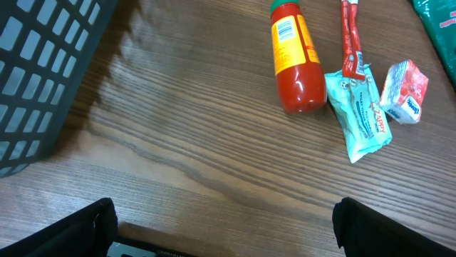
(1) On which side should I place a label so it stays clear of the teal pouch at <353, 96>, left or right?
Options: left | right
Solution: left
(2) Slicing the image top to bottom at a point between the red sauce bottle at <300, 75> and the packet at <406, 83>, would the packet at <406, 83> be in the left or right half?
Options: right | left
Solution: right
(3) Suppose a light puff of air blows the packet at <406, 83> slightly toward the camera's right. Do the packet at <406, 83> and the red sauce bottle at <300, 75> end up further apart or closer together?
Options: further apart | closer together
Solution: further apart
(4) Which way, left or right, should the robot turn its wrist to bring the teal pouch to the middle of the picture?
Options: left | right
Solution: right
